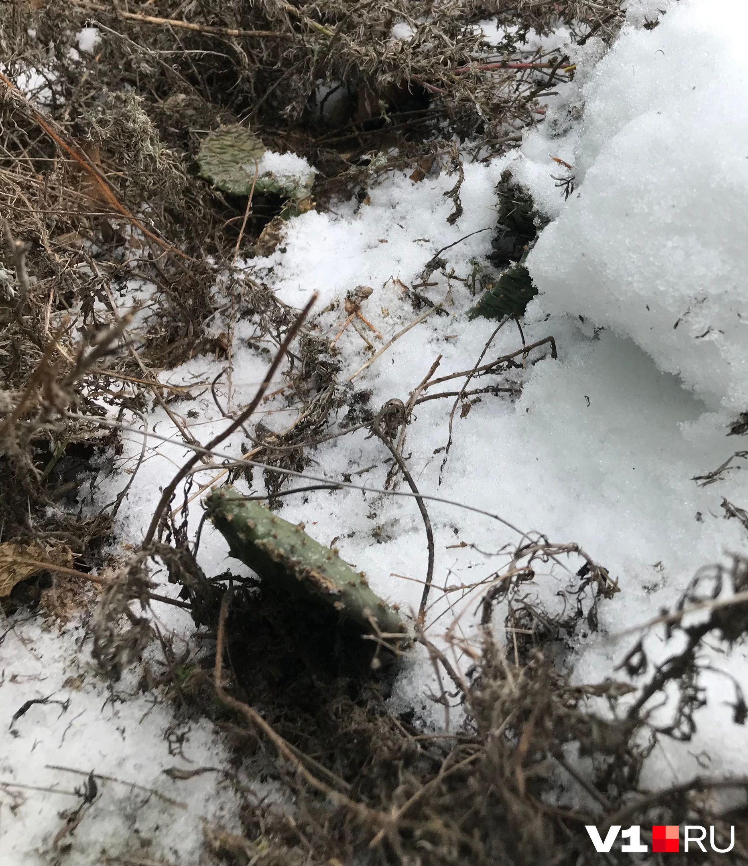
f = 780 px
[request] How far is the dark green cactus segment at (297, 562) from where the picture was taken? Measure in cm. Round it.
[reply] about 31 centimeters
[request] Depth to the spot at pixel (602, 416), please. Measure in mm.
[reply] about 373 millimeters
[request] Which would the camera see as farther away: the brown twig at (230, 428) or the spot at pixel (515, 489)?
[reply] the spot at pixel (515, 489)
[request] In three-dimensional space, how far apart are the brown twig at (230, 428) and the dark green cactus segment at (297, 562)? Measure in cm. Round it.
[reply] about 6 centimeters
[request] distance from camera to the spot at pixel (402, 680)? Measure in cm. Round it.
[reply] about 34 centimeters
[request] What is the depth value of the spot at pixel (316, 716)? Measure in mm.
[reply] about 327 millimeters
